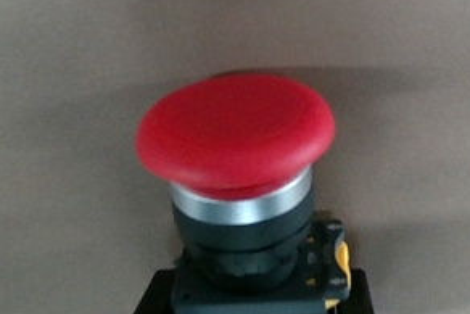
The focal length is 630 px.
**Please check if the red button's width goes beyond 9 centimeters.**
No

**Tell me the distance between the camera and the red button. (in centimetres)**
Relative to the camera, the red button sits at a depth of 12.0 centimeters.

